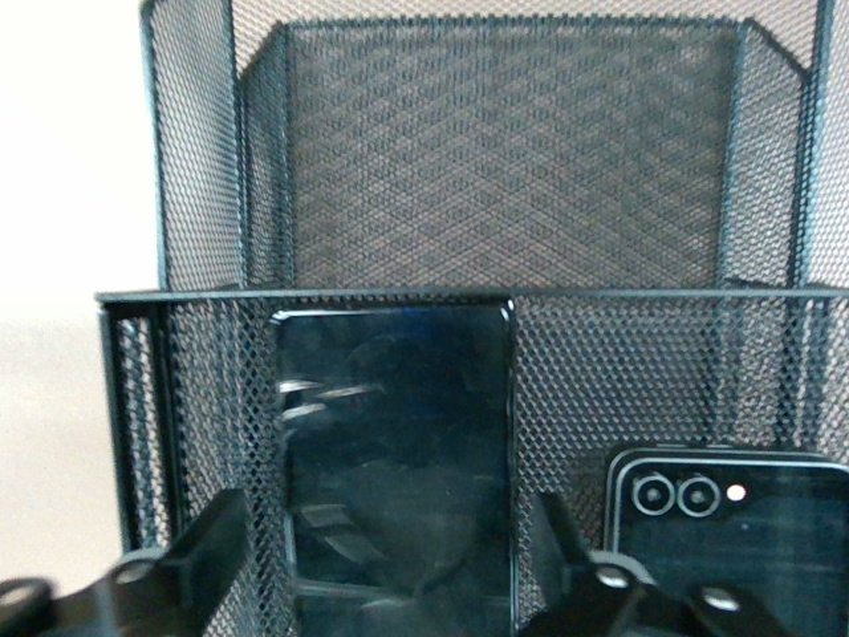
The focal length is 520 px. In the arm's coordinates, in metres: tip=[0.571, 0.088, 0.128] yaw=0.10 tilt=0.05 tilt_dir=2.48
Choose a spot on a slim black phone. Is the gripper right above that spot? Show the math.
Slim black phone: at (397, 458)
Where the gripper would land: (393, 507)
Gap right in the image ≈ 0.002 m
Gap up in the image ≈ 0.018 m
Image right, in the arm's axes = (cos(yaw), sin(yaw)) = (cos(0.10), sin(0.10)) = (0.995, 0.100)
Image up, in the arm's axes = (-sin(yaw), cos(yaw)) = (-0.100, 0.995)
Move = gap right × image right + gap up × image up = 0.002 × (0.995, 0.100) + 0.018 × (-0.100, 0.995) = (0.000, 0.018) m
New position = tip + move = (0.571, 0.088) + (0.000, 0.018) = (0.571, 0.106) m
Length of the move = √(0.000² + 0.018²) = 0.018 m
Lined up (within 0.02 m)? 0.018 < 0.02, so yes
